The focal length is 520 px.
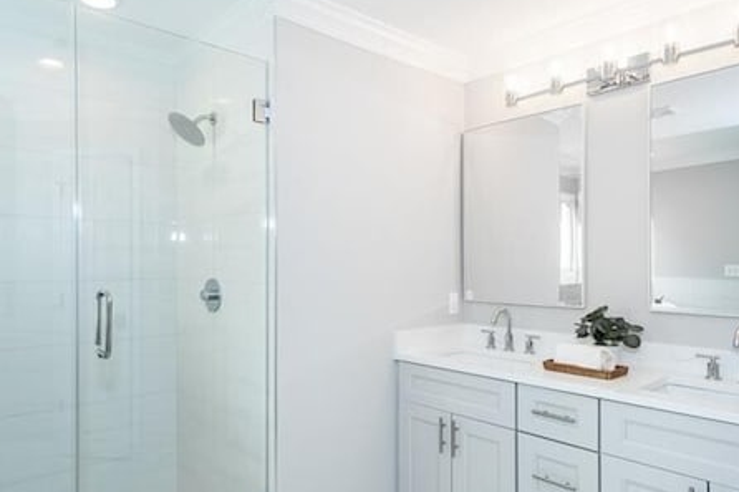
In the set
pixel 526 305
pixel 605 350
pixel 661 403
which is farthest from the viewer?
pixel 526 305

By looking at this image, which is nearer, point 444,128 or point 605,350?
point 605,350

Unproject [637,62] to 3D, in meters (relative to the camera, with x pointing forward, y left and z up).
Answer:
(2.46, -1.15, 0.80)

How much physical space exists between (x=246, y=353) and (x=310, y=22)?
149 centimetres

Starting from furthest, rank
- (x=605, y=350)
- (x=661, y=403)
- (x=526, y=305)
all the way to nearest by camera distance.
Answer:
(x=526, y=305)
(x=605, y=350)
(x=661, y=403)

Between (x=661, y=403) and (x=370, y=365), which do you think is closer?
(x=661, y=403)

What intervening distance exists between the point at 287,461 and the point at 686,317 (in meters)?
1.78

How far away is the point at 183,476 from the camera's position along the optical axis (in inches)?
98.0

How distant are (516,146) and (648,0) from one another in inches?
31.5

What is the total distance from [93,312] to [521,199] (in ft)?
7.06

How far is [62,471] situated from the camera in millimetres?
2061

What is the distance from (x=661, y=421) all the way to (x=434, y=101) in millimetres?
1862

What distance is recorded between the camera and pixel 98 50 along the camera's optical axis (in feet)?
6.82

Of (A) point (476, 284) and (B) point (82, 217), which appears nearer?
(B) point (82, 217)

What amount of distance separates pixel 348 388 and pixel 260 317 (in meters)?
0.56

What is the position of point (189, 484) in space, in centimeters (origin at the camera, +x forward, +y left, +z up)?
(248, 90, -119)

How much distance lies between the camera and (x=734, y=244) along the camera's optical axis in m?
2.22

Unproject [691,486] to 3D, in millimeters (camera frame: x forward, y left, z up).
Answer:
(1745, -1024, -774)

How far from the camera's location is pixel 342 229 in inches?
96.1

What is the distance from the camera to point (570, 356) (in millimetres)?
2311

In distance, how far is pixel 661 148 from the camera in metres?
2.38

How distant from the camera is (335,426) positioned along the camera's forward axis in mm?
2368

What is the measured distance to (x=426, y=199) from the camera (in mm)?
2868
